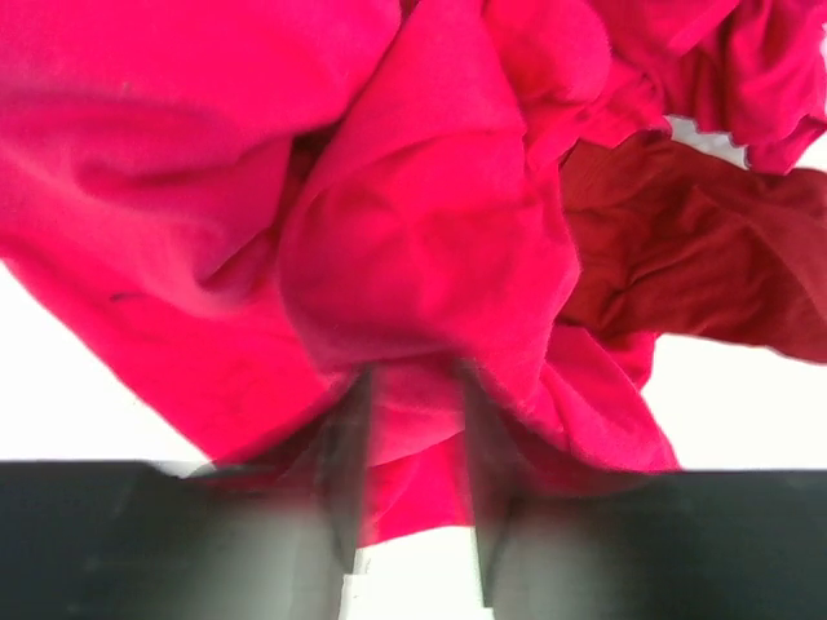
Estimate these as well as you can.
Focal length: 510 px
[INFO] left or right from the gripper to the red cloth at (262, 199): left
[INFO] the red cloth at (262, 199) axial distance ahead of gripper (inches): 0.6
